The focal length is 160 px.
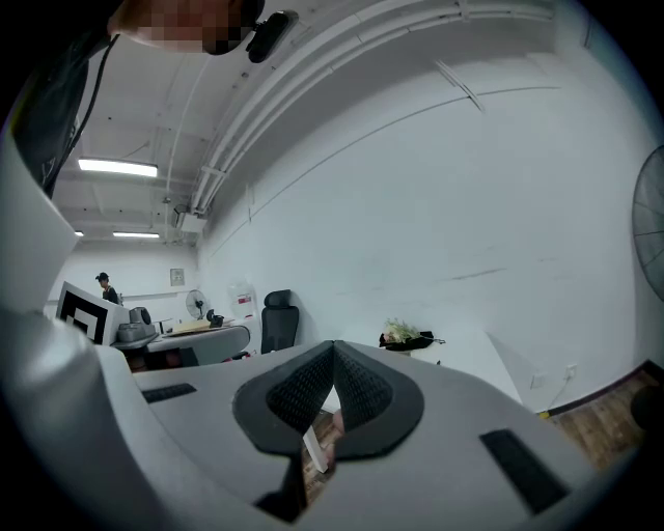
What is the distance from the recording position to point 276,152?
174.0 cm

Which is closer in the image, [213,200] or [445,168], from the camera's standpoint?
[445,168]

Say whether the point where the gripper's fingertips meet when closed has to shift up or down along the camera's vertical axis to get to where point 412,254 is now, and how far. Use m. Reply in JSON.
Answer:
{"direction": "up", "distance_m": 0.102}

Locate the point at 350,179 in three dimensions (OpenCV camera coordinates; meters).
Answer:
(0.131, -0.633, 1.107)

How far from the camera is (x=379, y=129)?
950 mm

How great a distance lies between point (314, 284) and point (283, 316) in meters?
0.441

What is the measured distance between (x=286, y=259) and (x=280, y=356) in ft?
4.968

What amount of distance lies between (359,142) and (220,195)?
3758mm

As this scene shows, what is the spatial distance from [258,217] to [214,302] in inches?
113.32

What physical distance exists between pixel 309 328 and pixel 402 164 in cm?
146.9

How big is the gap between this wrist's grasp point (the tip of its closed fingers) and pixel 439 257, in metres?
0.887

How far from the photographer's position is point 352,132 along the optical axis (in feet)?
3.577

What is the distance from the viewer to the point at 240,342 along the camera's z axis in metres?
0.140

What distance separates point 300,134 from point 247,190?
4.106 feet

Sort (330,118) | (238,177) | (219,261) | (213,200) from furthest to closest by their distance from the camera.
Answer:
1. (213,200)
2. (219,261)
3. (238,177)
4. (330,118)

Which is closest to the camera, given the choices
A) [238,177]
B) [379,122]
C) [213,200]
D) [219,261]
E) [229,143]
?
[379,122]

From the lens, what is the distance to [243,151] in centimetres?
152.2

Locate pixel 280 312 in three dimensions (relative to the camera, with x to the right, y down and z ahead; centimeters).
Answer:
(-49.4, 47.1, 140.0)

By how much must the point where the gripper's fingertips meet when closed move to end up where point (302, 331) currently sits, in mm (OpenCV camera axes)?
(-280, 593, 1285)

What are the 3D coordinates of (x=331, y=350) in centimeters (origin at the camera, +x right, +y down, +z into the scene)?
(-0.1, 5.8, 9.6)

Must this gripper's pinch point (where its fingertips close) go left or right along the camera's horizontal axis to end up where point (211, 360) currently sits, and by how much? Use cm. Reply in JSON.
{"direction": "left", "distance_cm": 10.4}

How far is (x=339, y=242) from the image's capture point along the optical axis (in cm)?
115.5

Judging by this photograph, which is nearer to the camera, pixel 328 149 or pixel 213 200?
pixel 328 149

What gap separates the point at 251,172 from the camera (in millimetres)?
2156

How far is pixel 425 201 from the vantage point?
0.801 meters

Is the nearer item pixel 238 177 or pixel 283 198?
pixel 283 198

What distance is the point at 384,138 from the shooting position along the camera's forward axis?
0.933 m
